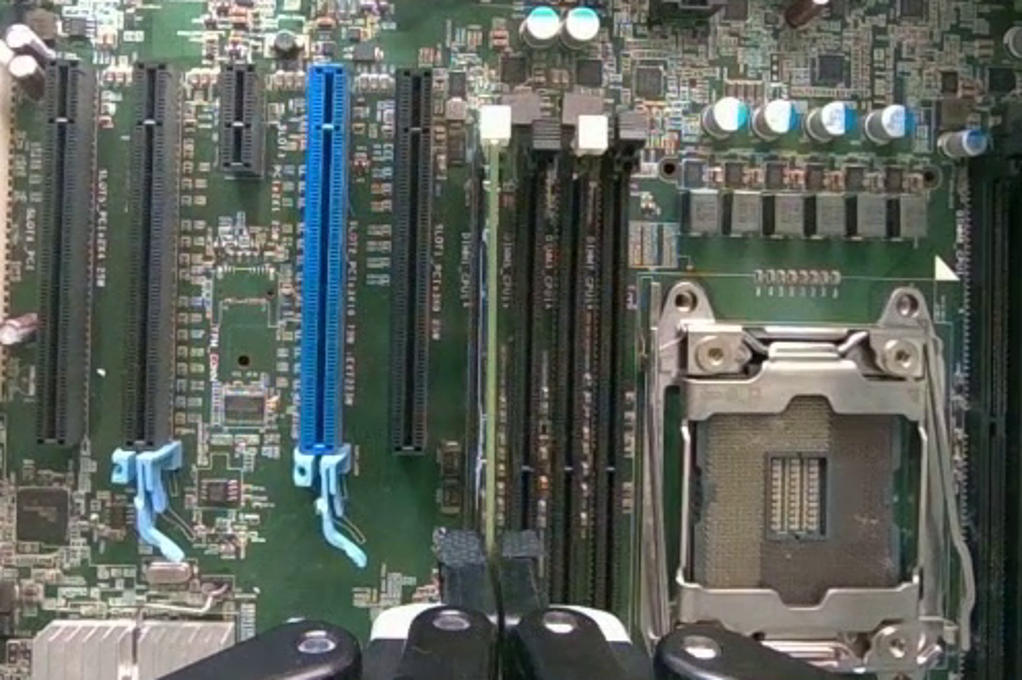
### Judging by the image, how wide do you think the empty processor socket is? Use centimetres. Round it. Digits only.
5

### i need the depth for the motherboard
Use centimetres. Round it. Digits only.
20

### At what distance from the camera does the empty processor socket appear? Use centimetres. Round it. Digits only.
20

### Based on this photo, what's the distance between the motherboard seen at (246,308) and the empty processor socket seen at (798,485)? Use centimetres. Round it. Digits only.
14

